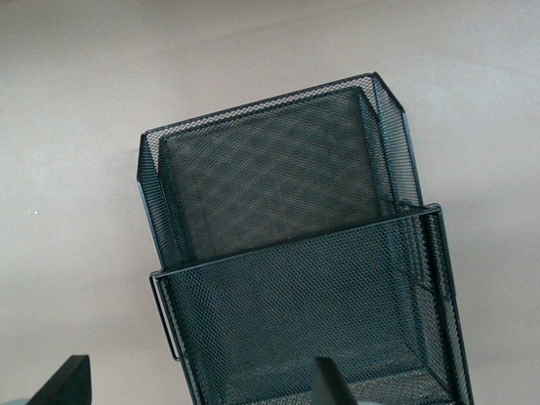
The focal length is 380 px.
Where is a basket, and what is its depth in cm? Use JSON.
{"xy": [328, 276], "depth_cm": 47.0}
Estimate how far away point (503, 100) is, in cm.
43.1
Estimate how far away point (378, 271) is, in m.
0.46
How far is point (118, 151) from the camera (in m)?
0.47
